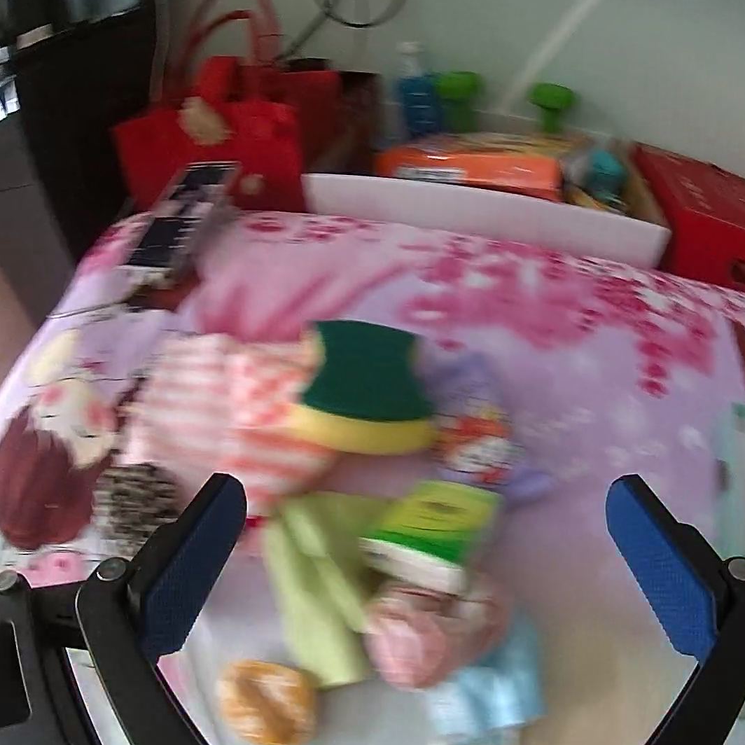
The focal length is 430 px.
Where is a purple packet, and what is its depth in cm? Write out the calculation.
Location: (477, 450)
Opposite edges: (435, 459), (509, 418)
Size in the image = √((509 - 435)² + (459 - 418)²) = 85 px
True size ≈ 5.0 cm
Distance = focal length × true size / size in the image = 430 × 5.0 / 85 = 25.3 cm
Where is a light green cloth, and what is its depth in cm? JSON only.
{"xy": [321, 580], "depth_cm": 18.2}
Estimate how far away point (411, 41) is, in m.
0.522
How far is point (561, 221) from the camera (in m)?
0.425
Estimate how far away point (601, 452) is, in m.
0.271
